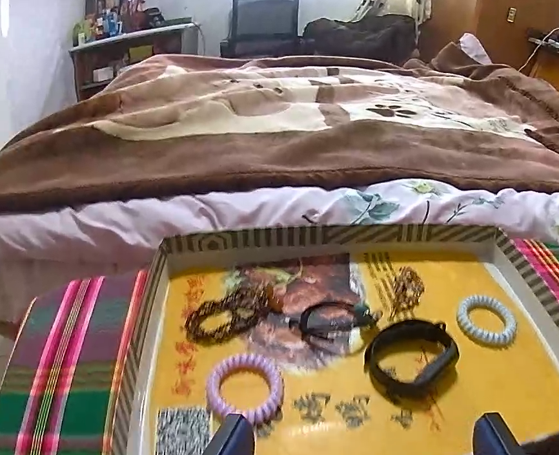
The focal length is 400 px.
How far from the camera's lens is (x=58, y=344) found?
29.2cm

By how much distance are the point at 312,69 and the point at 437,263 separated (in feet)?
4.602

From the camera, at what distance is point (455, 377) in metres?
0.242

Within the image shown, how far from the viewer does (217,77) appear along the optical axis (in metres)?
1.204

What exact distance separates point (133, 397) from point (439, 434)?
0.649 ft

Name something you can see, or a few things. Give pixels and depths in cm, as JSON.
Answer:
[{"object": "shallow yellow-lined cardboard tray", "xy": [558, 309], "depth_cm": 25.8}]

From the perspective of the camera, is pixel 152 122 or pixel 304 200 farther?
pixel 152 122

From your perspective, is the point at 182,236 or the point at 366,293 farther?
the point at 182,236

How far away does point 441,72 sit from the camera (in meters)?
1.800

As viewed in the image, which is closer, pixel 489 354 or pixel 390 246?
pixel 489 354

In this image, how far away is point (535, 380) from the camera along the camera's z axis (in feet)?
0.765

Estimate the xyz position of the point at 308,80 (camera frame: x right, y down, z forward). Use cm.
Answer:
(8.1, -52.2, 133.7)

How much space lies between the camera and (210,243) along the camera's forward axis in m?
0.359

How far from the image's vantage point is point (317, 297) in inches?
12.57

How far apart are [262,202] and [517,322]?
0.380 meters

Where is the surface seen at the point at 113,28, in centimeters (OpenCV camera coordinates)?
(-108.1, -127.5, 210.8)

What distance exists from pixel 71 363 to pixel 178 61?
5.457 ft

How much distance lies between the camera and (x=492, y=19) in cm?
166.9
